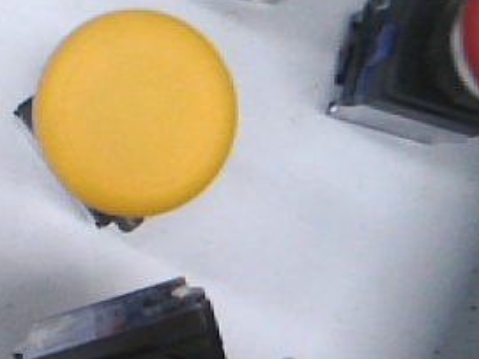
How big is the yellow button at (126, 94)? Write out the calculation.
Physical size ~ 3.8 cm
Edges: (90, 21), (182, 205)
Size in pixels = sqrt((182 - 90)**2 + (205 - 21)**2) = 206 px
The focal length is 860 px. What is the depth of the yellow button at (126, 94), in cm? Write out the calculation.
Depth = focal length * physical size / size in pixels = 860 * 3.8 / 206 = 15.9 cm
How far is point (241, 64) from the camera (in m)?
0.240
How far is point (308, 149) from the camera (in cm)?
24.4
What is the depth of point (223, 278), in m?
0.242
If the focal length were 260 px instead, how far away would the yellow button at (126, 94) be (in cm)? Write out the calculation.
Depth = focal length * physical size / size in pixels = 260 * 3.8 / 206 = 4.8 cm
